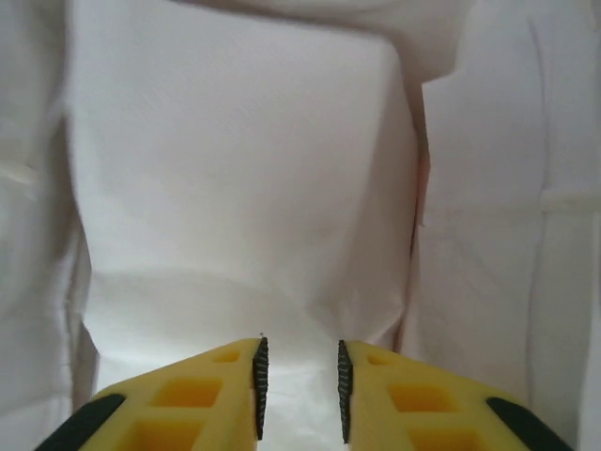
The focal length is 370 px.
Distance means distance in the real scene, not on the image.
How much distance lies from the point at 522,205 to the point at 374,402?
0.05m

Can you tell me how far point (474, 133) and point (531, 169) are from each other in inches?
0.80

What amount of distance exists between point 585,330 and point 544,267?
13 mm

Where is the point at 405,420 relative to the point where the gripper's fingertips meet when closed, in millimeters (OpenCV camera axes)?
(15, -3, -36)

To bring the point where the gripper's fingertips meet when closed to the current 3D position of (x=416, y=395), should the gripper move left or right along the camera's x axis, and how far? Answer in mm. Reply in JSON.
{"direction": "right", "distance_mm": 21}

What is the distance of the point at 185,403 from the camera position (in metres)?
0.07

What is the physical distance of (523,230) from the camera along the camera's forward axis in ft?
0.24

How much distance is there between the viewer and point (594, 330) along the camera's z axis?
6.0 cm

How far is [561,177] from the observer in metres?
0.07

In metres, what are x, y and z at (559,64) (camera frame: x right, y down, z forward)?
(0.050, -0.031, 0.070)

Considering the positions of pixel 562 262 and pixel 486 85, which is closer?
pixel 562 262

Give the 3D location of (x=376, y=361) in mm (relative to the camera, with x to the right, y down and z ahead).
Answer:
(17, 29, 79)

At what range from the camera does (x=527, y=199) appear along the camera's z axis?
0.243 feet

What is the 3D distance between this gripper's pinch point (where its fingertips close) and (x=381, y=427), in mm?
38

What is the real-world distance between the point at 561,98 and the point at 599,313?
0.04m

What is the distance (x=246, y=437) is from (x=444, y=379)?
0.130ft

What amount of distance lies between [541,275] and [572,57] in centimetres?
4.1

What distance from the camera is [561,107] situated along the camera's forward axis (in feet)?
0.23

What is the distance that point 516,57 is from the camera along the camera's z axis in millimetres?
80

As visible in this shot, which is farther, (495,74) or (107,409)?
(495,74)

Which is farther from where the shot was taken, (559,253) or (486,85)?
(486,85)

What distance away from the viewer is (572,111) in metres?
0.07

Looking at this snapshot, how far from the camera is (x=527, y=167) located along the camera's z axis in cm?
7.5

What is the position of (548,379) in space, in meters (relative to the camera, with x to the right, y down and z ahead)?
(0.045, 0.028, 0.066)
